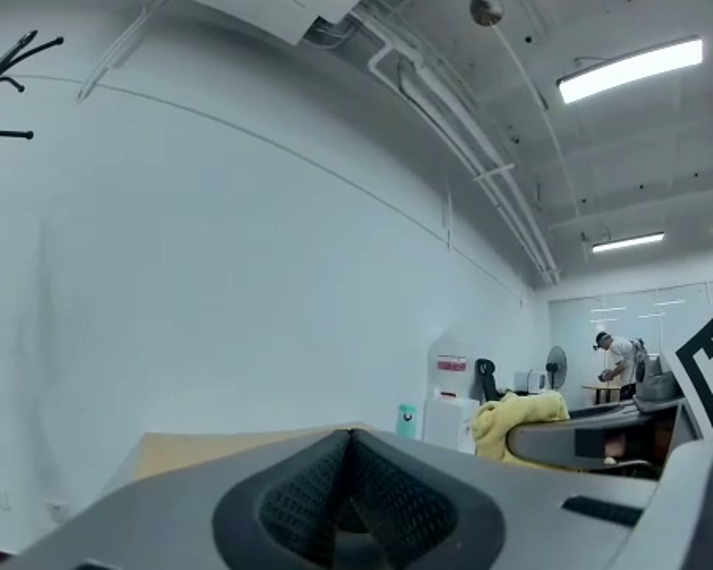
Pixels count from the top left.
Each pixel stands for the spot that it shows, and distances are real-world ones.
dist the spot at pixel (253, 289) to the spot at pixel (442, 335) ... 144.3 centimeters.
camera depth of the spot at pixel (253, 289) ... 102.4 centimeters.
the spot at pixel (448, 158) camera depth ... 273.6 centimeters.
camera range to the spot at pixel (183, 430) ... 70.5 centimeters.
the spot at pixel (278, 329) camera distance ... 106.3 centimeters.
